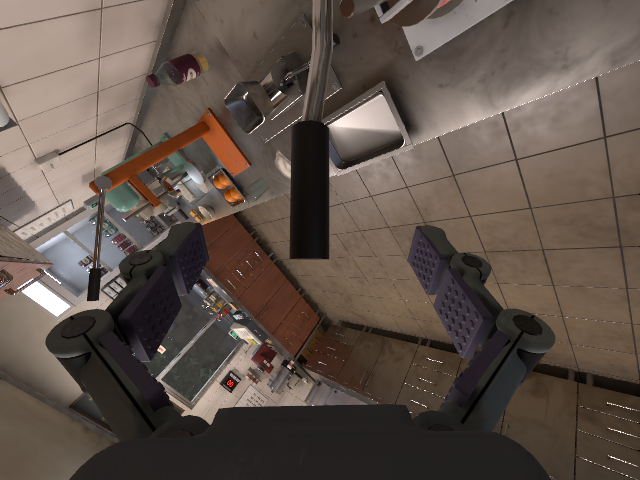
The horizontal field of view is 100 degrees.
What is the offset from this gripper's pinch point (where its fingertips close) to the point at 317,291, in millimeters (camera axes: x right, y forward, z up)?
(-30, 3650, -726)

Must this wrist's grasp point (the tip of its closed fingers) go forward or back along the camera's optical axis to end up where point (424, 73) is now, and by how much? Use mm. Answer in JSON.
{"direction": "forward", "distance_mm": 433}

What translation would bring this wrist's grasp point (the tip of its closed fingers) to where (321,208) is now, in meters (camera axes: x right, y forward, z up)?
(0.006, 0.049, 0.023)

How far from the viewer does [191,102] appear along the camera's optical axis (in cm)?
108.6

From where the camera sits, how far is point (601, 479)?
1570 millimetres

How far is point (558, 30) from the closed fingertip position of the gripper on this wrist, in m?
0.59

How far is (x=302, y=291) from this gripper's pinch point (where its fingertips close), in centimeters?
404.8

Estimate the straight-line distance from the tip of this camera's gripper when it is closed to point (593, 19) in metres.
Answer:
0.60

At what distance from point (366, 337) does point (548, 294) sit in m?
2.06

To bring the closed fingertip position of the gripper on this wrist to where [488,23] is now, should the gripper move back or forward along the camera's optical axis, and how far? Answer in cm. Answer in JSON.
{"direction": "forward", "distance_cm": 33.0}

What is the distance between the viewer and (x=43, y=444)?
2.07m

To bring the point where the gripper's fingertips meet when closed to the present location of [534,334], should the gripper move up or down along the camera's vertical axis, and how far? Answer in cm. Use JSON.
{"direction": "down", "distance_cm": 2.7}

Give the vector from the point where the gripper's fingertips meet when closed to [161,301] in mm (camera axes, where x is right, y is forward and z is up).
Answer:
(-53, -42, -21)

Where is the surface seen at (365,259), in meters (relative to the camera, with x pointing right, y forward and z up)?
(0.446, 2.632, -0.191)

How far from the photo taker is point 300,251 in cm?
18.4

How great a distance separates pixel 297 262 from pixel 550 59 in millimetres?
3197

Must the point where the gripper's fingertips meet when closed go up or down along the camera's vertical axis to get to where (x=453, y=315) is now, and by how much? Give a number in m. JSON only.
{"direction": "down", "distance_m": 0.028}

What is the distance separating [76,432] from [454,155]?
3946 mm

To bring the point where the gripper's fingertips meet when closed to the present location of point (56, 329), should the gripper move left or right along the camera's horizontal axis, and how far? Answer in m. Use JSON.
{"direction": "left", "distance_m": 0.069}

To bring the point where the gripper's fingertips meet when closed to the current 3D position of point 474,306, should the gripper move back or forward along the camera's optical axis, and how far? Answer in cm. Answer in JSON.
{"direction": "back", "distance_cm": 5.0}
